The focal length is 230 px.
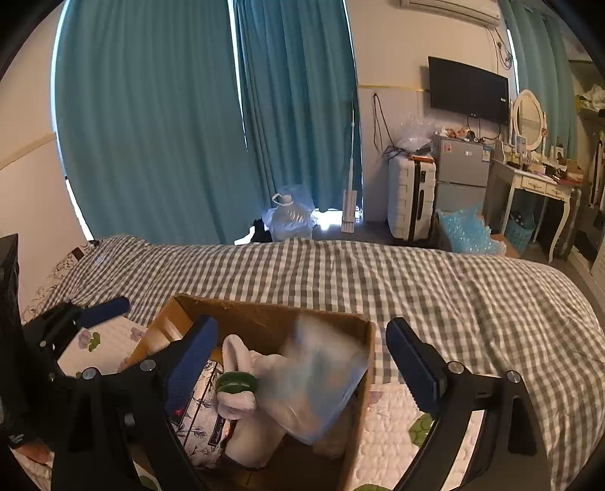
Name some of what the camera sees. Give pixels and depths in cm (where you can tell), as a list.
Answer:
- green band (236, 383)
- cardboard box (264, 306): 20.9 cm
- quilt (385, 434): 18.0 cm

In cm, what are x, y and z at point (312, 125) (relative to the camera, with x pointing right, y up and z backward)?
(8.2, 104.0, -168.8)

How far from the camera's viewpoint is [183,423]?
0.458 feet

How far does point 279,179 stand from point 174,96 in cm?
120.9

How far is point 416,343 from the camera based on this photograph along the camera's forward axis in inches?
3.33

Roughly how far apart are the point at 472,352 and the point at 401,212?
1.36 metres

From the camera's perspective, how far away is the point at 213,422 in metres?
0.16

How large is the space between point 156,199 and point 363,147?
58.98 inches

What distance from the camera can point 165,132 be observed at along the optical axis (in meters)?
0.97

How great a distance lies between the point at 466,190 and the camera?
1232 mm

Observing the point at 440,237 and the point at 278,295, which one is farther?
the point at 440,237

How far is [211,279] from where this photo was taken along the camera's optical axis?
1.333 feet

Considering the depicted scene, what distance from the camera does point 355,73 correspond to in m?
1.35

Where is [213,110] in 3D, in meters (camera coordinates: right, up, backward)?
(-0.606, 0.976, -1.290)

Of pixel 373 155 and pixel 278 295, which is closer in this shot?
pixel 278 295

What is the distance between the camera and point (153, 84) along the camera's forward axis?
77.6cm

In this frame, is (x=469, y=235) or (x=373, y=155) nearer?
(x=469, y=235)

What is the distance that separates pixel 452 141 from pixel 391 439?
1548 mm
